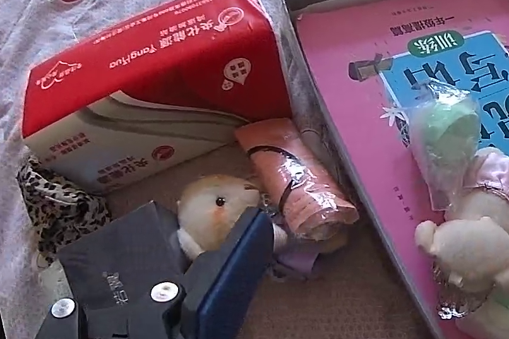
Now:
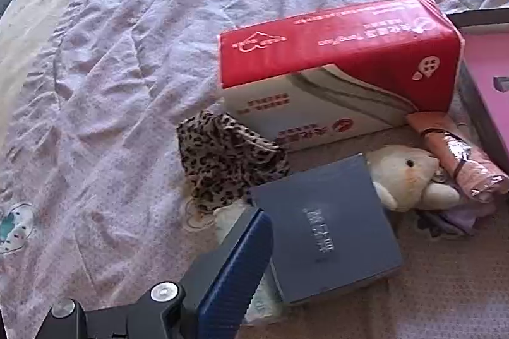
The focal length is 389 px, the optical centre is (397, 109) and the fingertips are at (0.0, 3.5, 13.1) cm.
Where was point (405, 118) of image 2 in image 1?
[233, 134]
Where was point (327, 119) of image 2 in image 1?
[143, 149]
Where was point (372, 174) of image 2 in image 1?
[180, 219]
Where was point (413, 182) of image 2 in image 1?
[222, 226]
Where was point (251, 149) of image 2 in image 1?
[53, 205]
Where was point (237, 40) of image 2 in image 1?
[40, 75]
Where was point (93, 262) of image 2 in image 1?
out of view
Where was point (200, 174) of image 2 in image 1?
[41, 225]
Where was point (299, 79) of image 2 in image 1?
[89, 115]
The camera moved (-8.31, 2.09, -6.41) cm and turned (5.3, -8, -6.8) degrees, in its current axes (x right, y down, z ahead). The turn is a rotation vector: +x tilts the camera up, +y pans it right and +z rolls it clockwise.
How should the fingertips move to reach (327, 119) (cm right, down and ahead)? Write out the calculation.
In image 1: (143, 149)
Lens distortion: too large to triangulate
Depth ≈ 29.0 cm
Right of the camera = (x - centre x) × depth / focal length = (327 - 397) × 29.0 / 389 = -5.2 cm
Down from the camera = (y - centre y) × depth / focal length = (119 - 109) × 29.0 / 389 = 0.7 cm
Offset = (right, down, depth) - fingertips = (-5.2, 0.7, 29.0) - (0.0, 3.5, 13.1) = (-5.2, -2.8, 15.9) cm
Would the fingertips close on that exact spot? no
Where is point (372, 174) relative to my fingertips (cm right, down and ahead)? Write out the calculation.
In image 1: (180, 219)
Lens distortion: too large to triangulate
Depth ≈ 25.4 cm
Right of the camera = (x - centre x) × depth / focal length = (372 - 397) × 25.4 / 389 = -1.6 cm
Down from the camera = (y - centre y) × depth / focal length = (174 - 109) × 25.4 / 389 = 4.2 cm
Offset = (right, down, depth) - fingertips = (-1.6, 4.2, 25.4) - (0.0, 3.5, 13.1) = (-1.6, 0.7, 12.3) cm
Would the fingertips close on that exact spot? no
